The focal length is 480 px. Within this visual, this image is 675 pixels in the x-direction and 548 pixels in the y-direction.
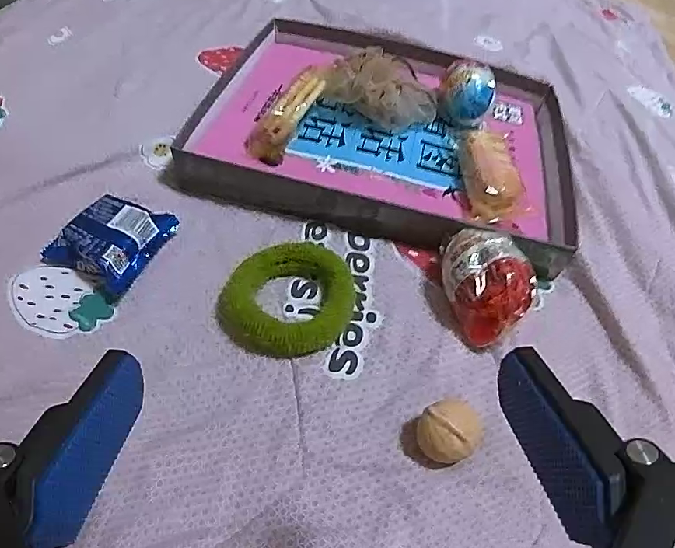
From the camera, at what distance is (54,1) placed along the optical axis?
48.8cm

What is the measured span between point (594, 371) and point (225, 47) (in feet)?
1.51

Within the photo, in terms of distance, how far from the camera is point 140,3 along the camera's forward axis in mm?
501

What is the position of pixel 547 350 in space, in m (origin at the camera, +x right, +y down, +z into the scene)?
(0.136, 0.052, 0.288)

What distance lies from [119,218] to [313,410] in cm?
17.4

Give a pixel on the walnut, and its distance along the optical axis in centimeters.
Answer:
(449, 432), 22.2 centimeters

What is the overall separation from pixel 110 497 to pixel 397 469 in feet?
0.48

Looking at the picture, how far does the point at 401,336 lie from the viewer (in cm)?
28.6

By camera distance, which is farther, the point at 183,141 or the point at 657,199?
the point at 657,199

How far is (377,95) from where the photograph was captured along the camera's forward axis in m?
0.38

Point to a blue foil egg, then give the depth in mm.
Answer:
(470, 90), 383 mm

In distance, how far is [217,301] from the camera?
0.948ft

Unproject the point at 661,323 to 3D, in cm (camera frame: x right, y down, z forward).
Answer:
(24.6, 4.5, 30.3)

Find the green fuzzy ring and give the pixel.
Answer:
[288, 300]

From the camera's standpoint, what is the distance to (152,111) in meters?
0.39

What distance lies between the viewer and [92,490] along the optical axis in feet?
0.27

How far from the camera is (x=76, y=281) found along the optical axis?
28.0 cm

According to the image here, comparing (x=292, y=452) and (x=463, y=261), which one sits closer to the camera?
(x=292, y=452)

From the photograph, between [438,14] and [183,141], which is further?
[438,14]

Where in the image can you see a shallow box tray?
[360, 207]

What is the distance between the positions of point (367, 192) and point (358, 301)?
0.10 metres
